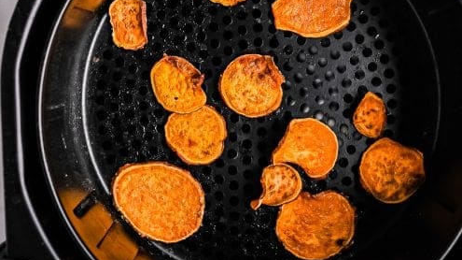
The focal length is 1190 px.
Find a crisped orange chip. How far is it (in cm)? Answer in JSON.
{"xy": [160, 200], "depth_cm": 63.2}
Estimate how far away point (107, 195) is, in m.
0.643
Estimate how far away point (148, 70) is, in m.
0.642
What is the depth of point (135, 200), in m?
0.636
